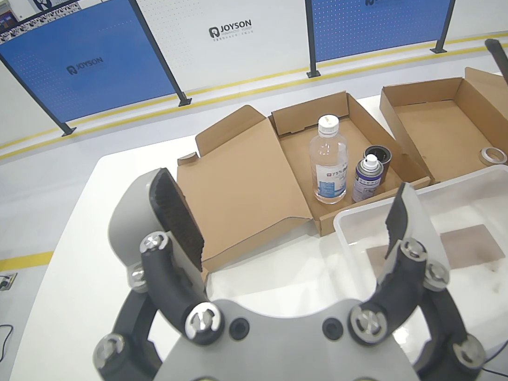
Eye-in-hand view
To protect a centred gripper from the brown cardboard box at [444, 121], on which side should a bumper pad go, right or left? Right
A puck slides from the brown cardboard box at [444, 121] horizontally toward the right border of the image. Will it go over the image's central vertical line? No
